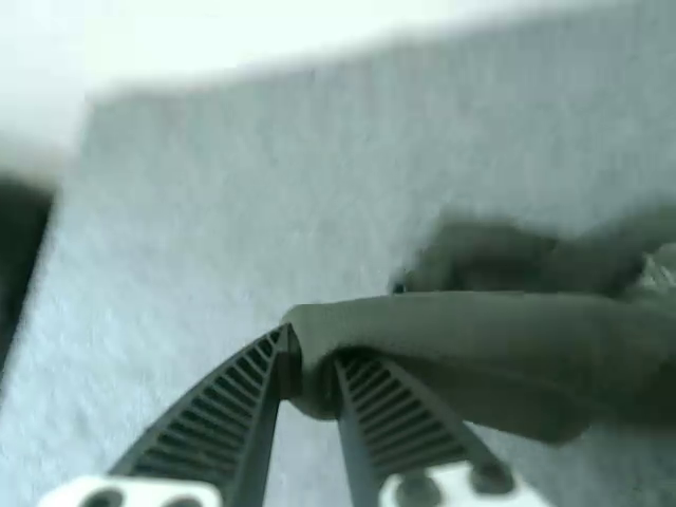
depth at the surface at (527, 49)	0.43 m
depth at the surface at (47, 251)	0.52 m
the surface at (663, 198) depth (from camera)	0.35 m
